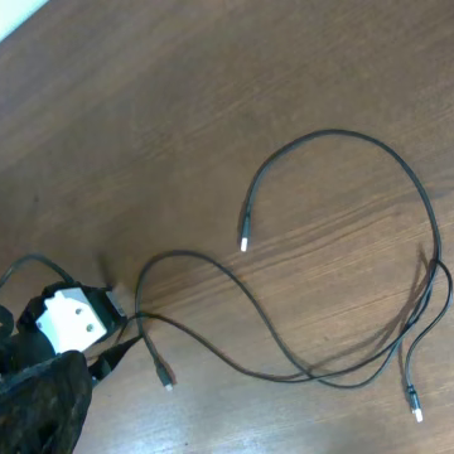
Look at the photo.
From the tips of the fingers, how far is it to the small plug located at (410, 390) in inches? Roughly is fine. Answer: roughly 15 inches
